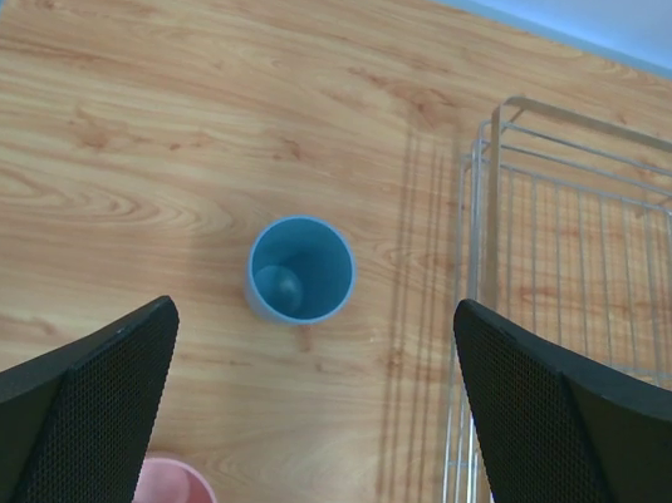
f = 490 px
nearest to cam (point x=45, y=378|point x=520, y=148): Point x=45, y=378.
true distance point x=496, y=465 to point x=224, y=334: 33.1 cm.
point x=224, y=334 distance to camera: 42.0 cm.
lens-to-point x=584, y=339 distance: 53.0 cm.
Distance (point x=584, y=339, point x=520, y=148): 21.9 cm.
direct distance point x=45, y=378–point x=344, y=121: 45.7 cm.
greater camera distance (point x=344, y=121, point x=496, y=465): Point x=344, y=121.
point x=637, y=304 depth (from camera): 56.4 cm.
